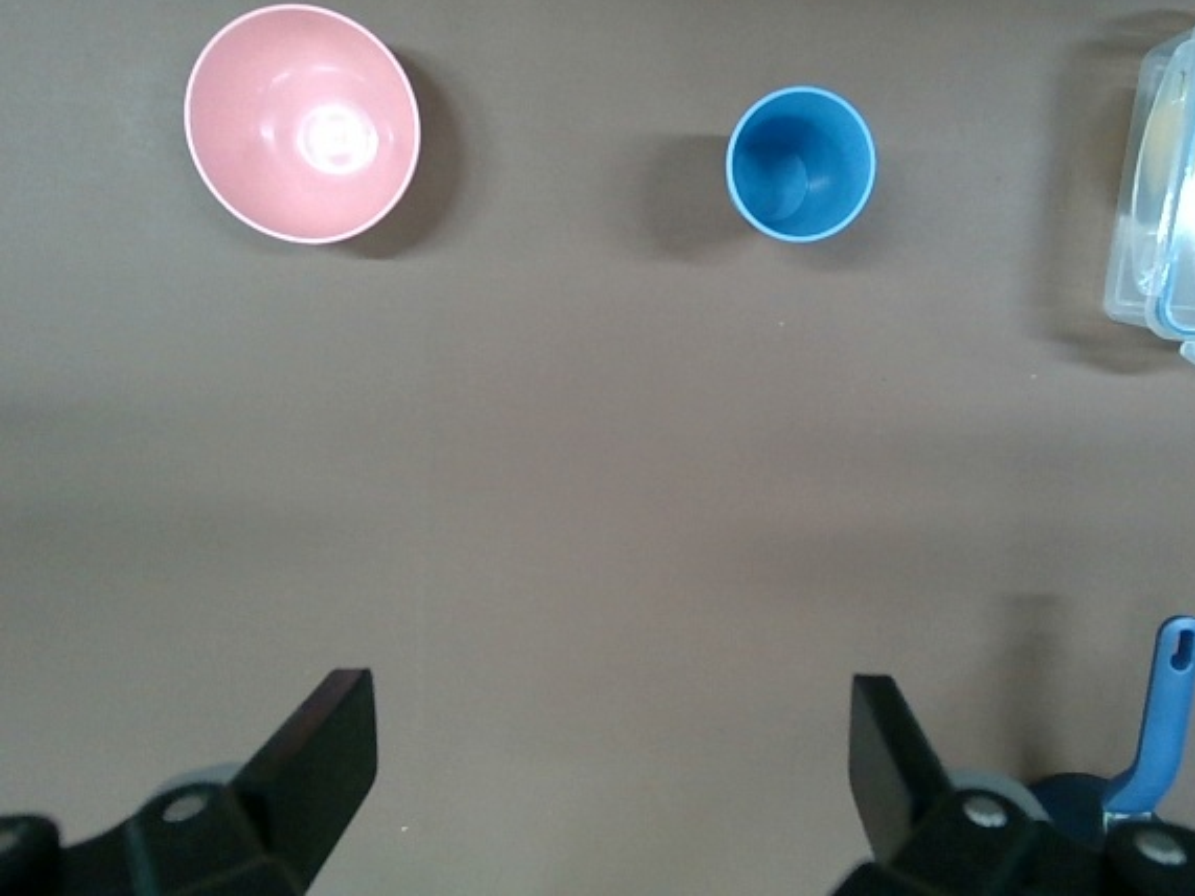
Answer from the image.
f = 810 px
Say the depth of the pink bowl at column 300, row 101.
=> From the viewpoint of this photo, the pink bowl at column 300, row 101 is 51.4cm away.
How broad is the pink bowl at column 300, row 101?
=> The pink bowl at column 300, row 101 has a width of 13.7cm.
